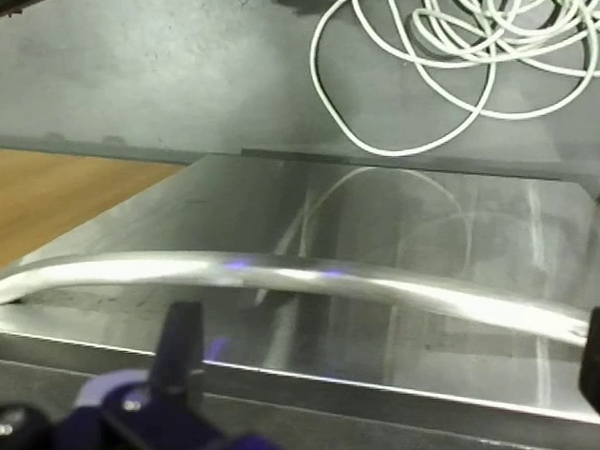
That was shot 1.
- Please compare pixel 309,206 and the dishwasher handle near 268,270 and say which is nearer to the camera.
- The dishwasher handle near 268,270.
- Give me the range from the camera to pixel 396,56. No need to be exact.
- 1152 millimetres.
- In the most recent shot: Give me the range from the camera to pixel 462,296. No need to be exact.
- 461 millimetres.
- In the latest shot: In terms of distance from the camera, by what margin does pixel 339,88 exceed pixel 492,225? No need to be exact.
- 367 millimetres.
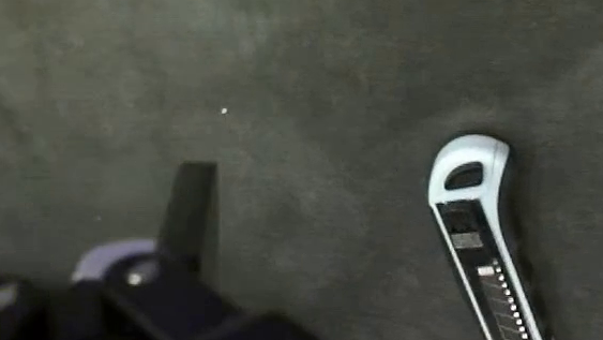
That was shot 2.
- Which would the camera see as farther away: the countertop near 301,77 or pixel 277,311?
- Pixel 277,311.
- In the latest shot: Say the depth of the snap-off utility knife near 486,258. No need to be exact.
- 373 millimetres.
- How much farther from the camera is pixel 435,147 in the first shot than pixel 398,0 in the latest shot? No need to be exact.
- 848 millimetres.
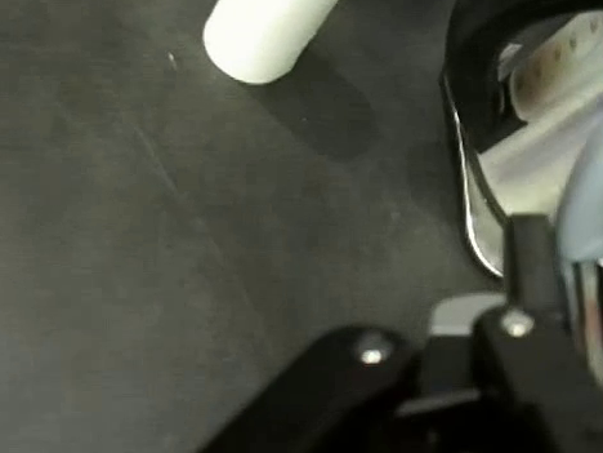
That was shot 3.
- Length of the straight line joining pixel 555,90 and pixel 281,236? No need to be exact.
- 168 millimetres.
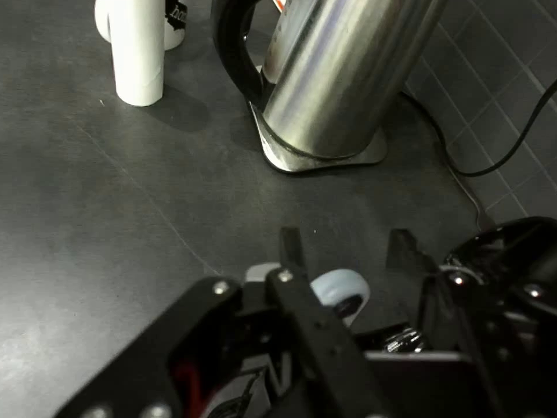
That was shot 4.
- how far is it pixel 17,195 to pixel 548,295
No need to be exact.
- 432 millimetres.
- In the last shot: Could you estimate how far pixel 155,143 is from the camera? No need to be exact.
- 476 millimetres.
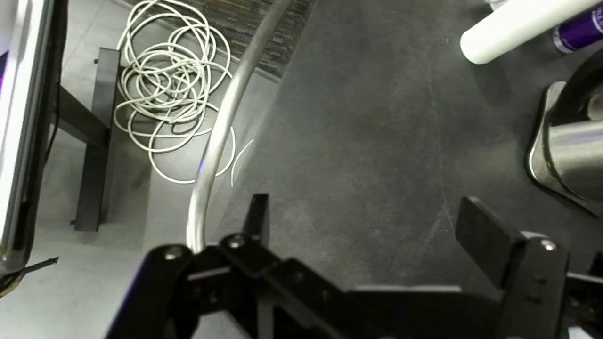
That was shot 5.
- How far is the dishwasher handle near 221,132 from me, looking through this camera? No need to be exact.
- 472 millimetres.
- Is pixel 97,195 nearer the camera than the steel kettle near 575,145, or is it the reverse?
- The steel kettle near 575,145.
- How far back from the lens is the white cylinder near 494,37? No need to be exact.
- 447 millimetres.
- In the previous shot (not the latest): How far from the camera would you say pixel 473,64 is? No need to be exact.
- 529 millimetres.
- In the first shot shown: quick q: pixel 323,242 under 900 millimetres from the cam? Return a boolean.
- True
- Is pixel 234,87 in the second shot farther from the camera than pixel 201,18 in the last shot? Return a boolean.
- False
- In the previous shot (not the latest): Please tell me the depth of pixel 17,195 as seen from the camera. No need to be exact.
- 403 millimetres.
